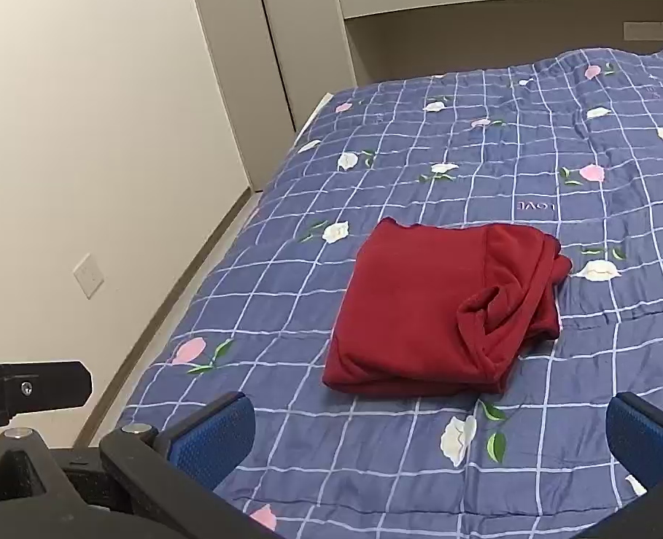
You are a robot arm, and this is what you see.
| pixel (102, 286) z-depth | 1.46 m |
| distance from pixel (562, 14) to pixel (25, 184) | 1.99 m |
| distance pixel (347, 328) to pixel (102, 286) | 1.14 m |
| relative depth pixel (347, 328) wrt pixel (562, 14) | -1.33 m |
